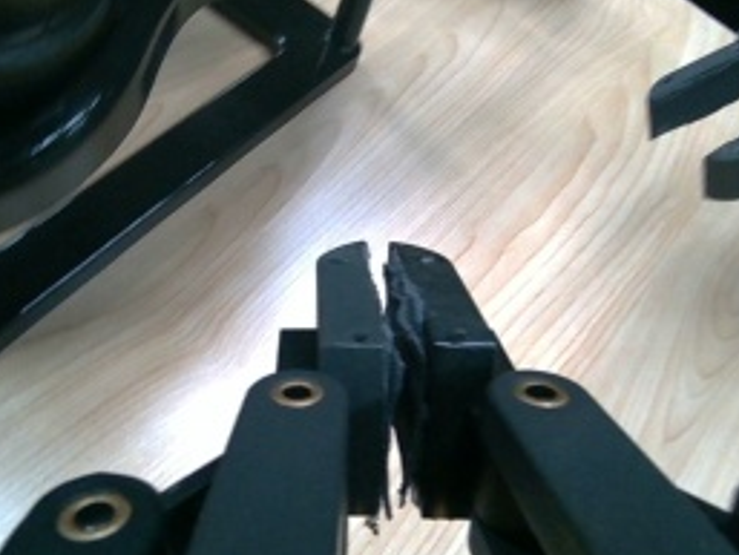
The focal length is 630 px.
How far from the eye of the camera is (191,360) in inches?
9.64

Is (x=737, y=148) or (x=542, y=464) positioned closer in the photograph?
(x=542, y=464)

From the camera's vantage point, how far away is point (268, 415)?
0.07 m

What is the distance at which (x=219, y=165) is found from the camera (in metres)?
0.29

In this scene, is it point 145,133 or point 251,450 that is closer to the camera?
point 251,450

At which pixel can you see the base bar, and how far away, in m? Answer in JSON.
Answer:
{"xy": [139, 188], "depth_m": 0.263}

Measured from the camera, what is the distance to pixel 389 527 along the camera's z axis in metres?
0.24

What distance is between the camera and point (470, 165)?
0.35 m

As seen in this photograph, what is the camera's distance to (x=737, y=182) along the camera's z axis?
23.5 centimetres

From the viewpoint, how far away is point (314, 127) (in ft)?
1.07

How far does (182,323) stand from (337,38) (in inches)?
7.16

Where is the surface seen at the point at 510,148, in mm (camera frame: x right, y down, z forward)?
(79, -74, 365)

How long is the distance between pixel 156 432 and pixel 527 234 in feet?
0.69

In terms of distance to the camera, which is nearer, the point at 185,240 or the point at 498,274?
the point at 185,240

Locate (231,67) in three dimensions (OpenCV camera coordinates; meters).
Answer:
(-0.074, -0.112, 0.330)

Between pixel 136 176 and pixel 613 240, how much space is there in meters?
0.25

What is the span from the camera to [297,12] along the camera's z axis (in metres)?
0.35

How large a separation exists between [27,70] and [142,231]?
0.422 feet
